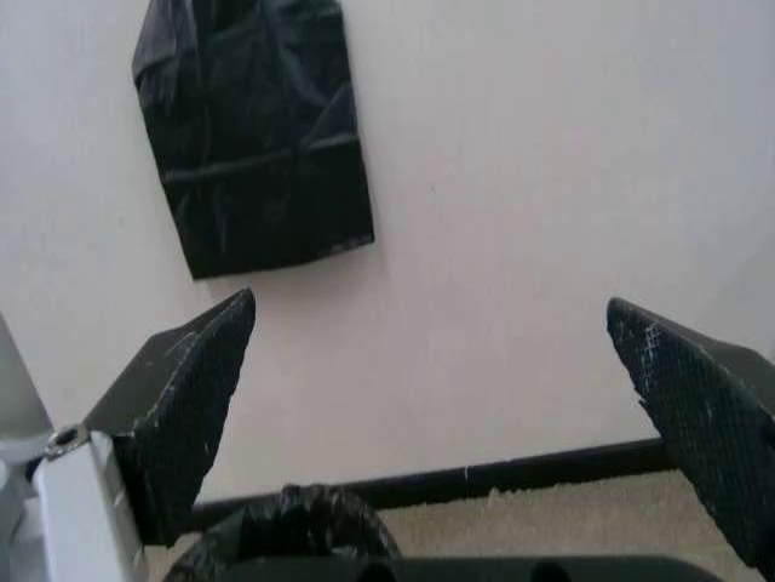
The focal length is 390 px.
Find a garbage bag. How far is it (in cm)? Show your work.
Position in the image: (244, 84)
Edges: (152, 143), (354, 113)
Span in pixels = sqrt((354 - 152)^2 + (143 - 113)^2) = 204 px
Actual span ≈ 29.4 cm
Distance = focal length * actual span / span in pixels = 390 * 29.4 / 204 = 56.2 cm
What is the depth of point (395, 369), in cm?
68.2
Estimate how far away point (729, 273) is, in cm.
59.0
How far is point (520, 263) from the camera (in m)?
0.609
